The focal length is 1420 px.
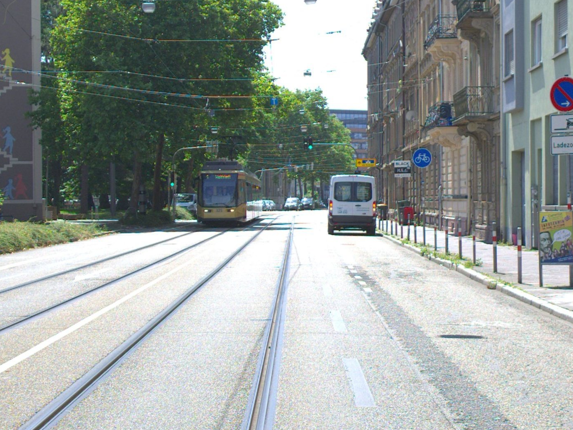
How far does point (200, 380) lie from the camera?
11.8m

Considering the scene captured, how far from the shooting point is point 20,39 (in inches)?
3065

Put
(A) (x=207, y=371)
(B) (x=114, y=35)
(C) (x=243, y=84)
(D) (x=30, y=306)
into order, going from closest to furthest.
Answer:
1. (A) (x=207, y=371)
2. (D) (x=30, y=306)
3. (B) (x=114, y=35)
4. (C) (x=243, y=84)

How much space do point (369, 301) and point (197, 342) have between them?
666cm

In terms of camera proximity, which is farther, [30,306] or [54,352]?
[30,306]

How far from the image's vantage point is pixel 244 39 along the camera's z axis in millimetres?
75305

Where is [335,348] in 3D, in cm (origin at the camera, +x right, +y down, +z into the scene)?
(50, 135, 1438)

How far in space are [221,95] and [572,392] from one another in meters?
68.3

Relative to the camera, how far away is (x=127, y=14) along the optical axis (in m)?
70.3

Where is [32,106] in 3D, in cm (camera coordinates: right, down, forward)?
(-1394, -587, 7800)

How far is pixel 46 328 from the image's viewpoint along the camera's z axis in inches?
642

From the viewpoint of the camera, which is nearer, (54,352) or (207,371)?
(207,371)

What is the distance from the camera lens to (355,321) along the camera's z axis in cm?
1768

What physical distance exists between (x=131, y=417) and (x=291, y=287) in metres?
14.6

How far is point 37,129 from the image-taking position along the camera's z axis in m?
78.1

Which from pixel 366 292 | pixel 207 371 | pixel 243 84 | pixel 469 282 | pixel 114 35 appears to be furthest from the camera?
pixel 243 84

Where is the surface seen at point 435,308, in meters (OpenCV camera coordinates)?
(2.07, 1.30, 19.68)

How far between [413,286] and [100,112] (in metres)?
47.2

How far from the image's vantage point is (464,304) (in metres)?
20.7

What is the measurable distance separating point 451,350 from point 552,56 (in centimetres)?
2547

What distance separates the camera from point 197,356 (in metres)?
13.7

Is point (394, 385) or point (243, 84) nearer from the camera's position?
point (394, 385)

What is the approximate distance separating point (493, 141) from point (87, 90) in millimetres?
33903
